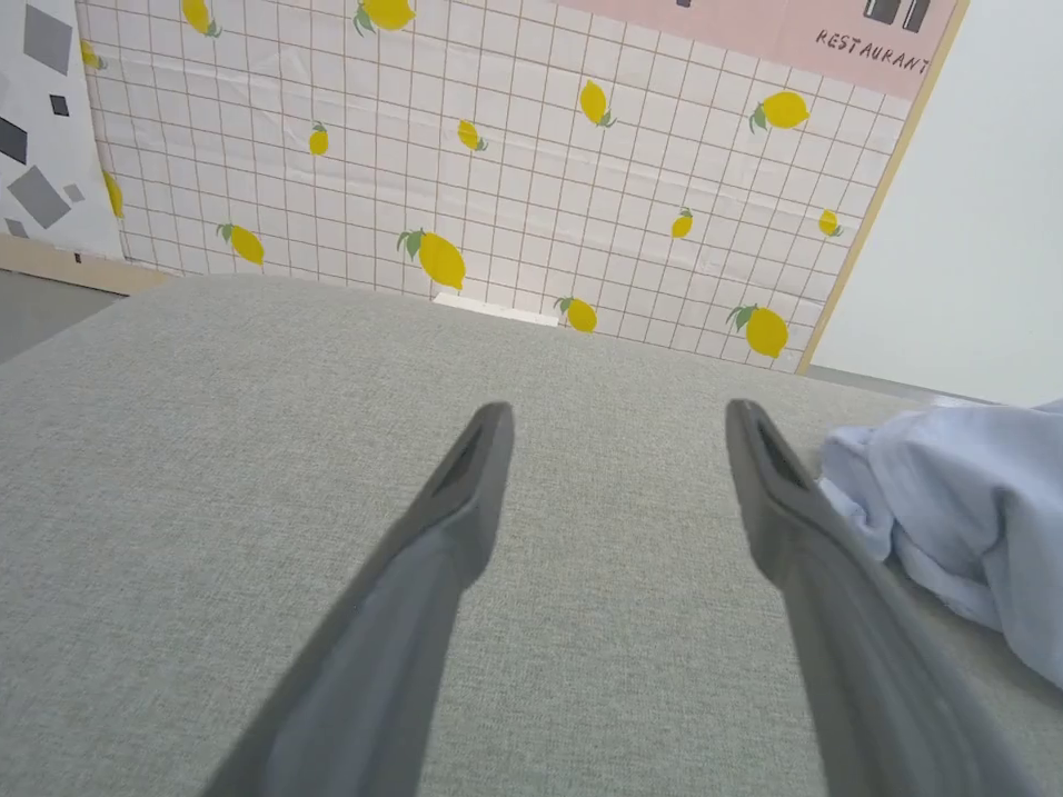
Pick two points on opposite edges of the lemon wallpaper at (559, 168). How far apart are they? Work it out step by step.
Real size ≈ 125.7 cm
Edges: (92, 93), (864, 217)
Apparent size = sqrt((864 - 92)^2 + (217 - 93)^2) = 782 px
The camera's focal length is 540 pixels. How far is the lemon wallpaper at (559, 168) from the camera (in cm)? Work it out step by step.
Distance = focal length * real size / apparent size = 540 * 125.7 / 782 = 86.8 cm
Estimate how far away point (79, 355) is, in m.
0.314
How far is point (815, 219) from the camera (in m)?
0.888
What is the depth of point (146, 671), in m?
0.172
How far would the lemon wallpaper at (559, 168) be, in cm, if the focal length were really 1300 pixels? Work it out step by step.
Distance = focal length * real size / apparent size = 1300 * 125.7 / 782 = 209.0 cm
